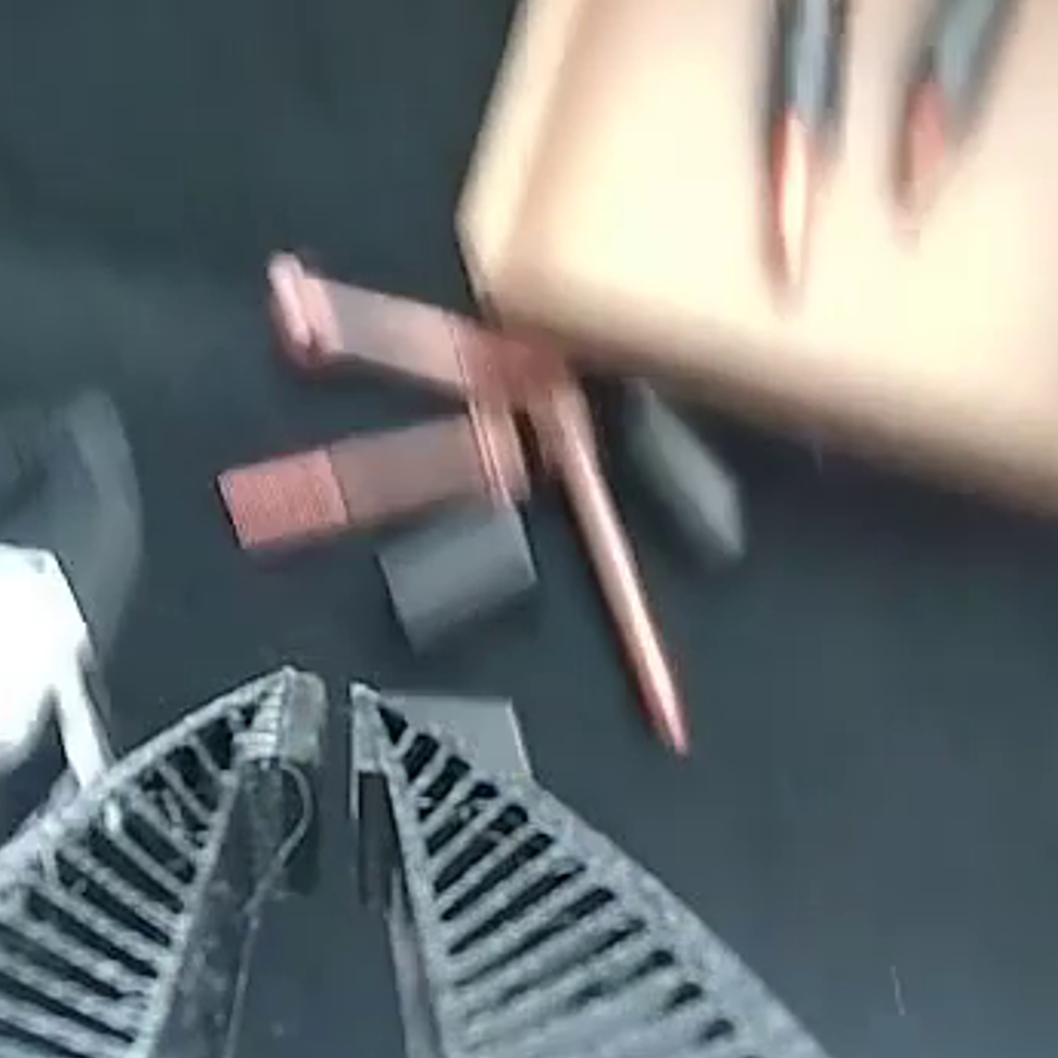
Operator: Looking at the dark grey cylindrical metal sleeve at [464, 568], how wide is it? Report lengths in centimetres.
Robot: 3.5
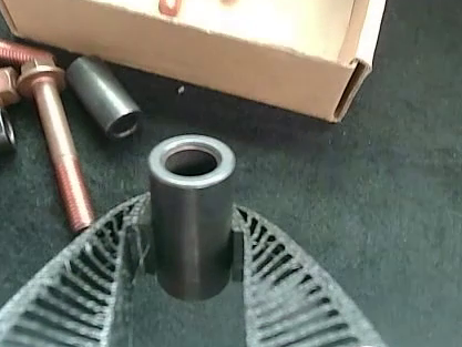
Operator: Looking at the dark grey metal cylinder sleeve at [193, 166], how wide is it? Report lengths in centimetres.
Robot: 1.8
